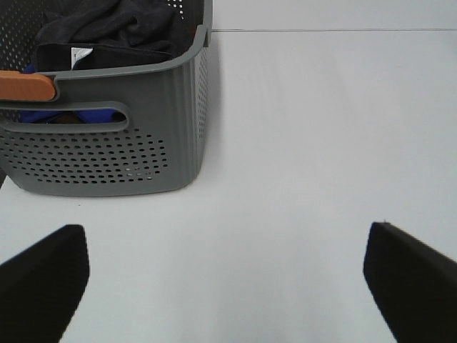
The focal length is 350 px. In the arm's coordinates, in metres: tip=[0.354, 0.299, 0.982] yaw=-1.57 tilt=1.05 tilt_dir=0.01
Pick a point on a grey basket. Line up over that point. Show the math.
Grey basket: pixel (143, 143)
Going straight down, the gripper lands: below the image
Error right in the image: about -0.084 m
Error up in the image: about 0.187 m
Image right, in the arm's axes = (cos(yaw), sin(yaw)) = (cos(-1.57), sin(-1.57)) = (0.001, -1.000)
Image up, in the arm's axes = (-sin(yaw), cos(yaw)) = (1.000, 0.001)
Move = error right * image right + error up * image up = -0.084 * (0.001, -1.000) + 0.187 * (1.000, 0.001) = (0.187, 0.084) m
Target = tip + move = (0.354, 0.299) + (0.187, 0.084) = (0.541, 0.383) m
Distance to move = sqrt(0.187^2 + 0.084^2) = 0.205 m
Lined up already (within 0.02 m)? 0.205 >= 0.02, so no
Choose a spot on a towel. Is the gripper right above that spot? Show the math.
Towel: pixel (113, 25)
Going straight down, the gripper lands: below the image
Error right in the image: about -0.153 m
Error up in the image: about 0.390 m
Image right, in the arm's axes = (cos(yaw), sin(yaw)) = (cos(-1.57), sin(-1.57)) = (0.001, -1.000)
Image up, in the arm's axes = (-sin(yaw), cos(yaw)) = (1.000, 0.001)
Move = error right * image right + error up * image up = -0.153 * (0.001, -1.000) + 0.390 * (1.000, 0.001) = (0.390, 0.153) m
Target = tip + move = (0.354, 0.299) + (0.390, 0.153) = (0.744, 0.452) m
Distance to move = sqrt(0.390^2 + 0.153^2) = 0.419 m
Lined up (within 0.02 m)? 0.419 >= 0.02, so no
